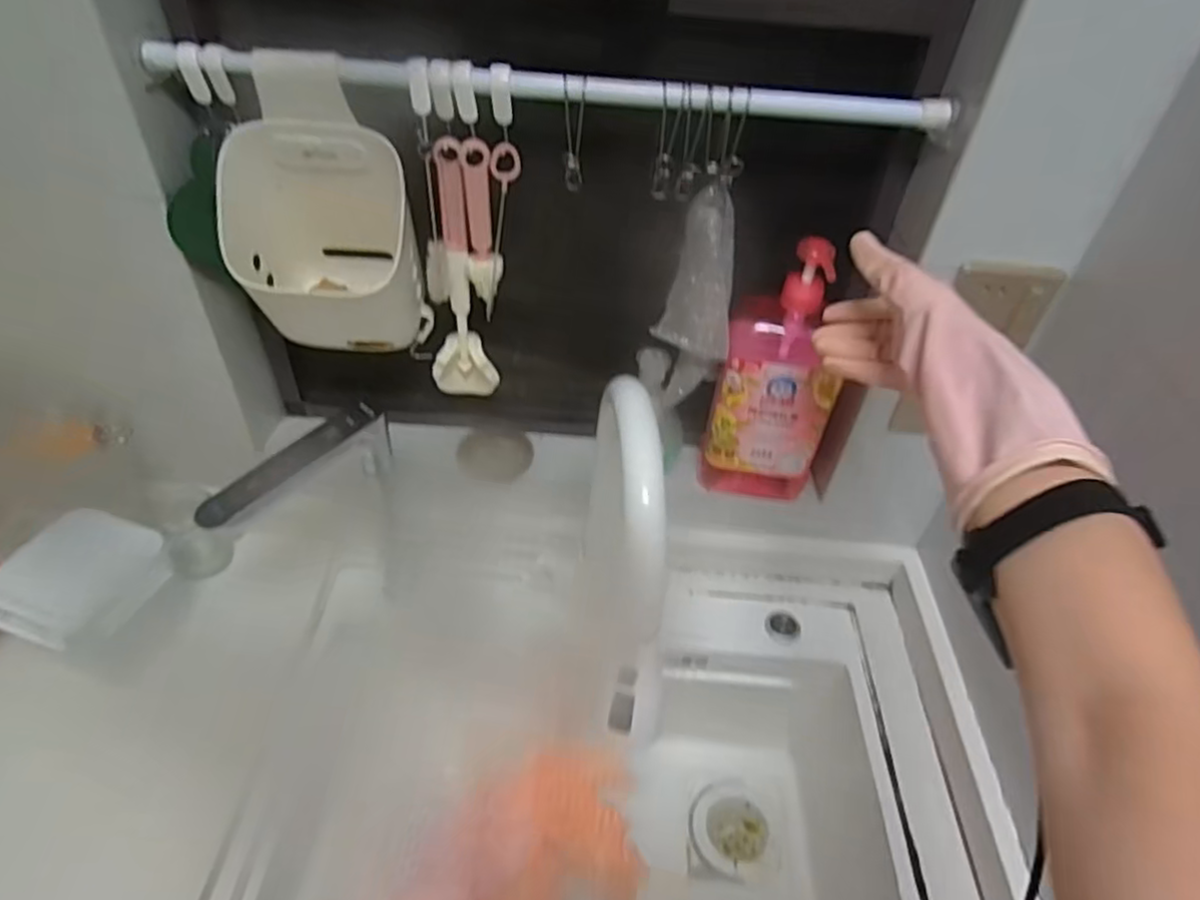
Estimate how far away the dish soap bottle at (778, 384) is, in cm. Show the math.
Endpoints: (813, 236), (752, 496)
Real size ~ 26.7 cm
Size in the image = sqrt((813 - 752)**2 + (496 - 236)**2) = 267 px
Focal length ~ 700 px
Distance from the camera = focal length * real size / size in the image = 700 * 26.7 / 267 = 70.0 cm
